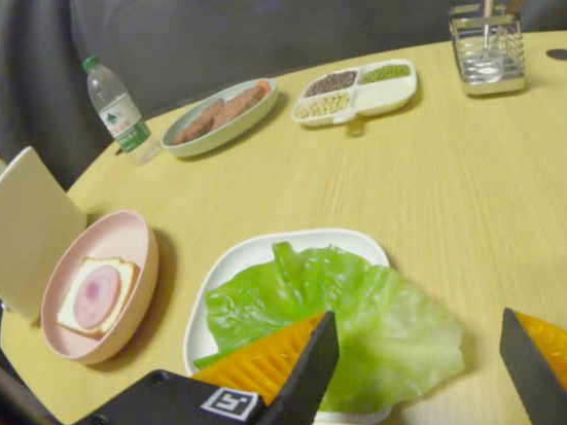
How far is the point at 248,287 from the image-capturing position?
211 millimetres

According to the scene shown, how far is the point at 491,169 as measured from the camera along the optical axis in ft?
0.735

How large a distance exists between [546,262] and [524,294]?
2.9cm

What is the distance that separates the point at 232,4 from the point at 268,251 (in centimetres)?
74.0

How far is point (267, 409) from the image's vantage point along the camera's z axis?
0.278 ft

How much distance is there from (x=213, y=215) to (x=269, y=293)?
167 mm

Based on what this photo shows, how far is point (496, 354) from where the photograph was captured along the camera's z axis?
12.7cm

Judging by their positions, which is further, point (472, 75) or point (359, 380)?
point (472, 75)

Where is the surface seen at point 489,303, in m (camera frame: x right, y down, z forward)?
(0.104, 0.059, 0.149)

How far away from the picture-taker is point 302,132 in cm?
40.8

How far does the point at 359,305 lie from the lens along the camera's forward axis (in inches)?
6.75

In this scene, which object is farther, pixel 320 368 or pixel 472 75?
pixel 472 75

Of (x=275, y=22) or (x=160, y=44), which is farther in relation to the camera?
(x=160, y=44)

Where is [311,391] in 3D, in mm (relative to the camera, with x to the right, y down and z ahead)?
(3, 76, 111)

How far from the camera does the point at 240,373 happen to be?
107 mm

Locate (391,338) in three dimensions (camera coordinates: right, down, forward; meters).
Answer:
(0.047, 0.072, 0.150)

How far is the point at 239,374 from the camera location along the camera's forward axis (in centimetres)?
10.6

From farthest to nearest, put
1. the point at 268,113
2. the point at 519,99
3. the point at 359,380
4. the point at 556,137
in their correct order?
1. the point at 268,113
2. the point at 519,99
3. the point at 556,137
4. the point at 359,380

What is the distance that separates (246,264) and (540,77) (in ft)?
1.314

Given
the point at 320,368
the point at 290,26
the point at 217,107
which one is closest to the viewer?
the point at 320,368

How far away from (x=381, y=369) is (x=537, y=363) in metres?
0.079

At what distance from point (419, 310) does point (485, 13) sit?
37.9 cm

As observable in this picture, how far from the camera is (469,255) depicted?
0.179 meters
